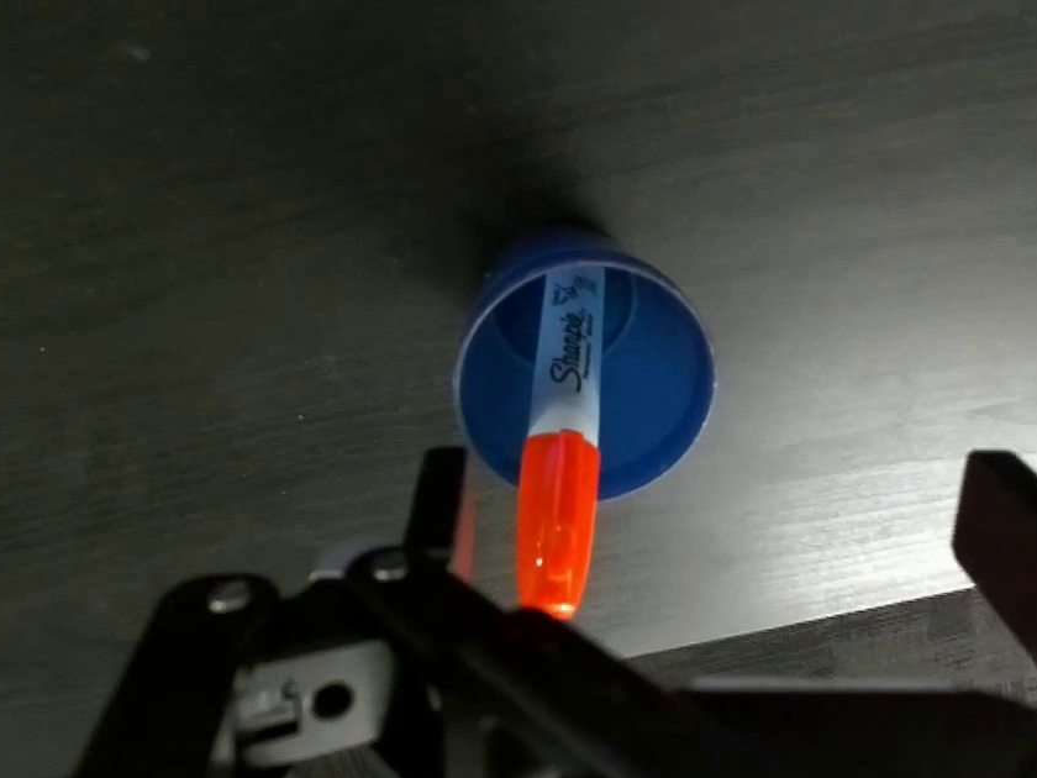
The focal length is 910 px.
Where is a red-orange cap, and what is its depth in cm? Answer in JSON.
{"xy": [561, 461], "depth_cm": 25.2}
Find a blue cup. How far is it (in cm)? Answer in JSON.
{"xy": [659, 374], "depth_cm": 29.6}
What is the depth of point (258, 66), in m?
0.29
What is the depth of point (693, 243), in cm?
32.8
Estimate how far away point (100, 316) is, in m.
0.32
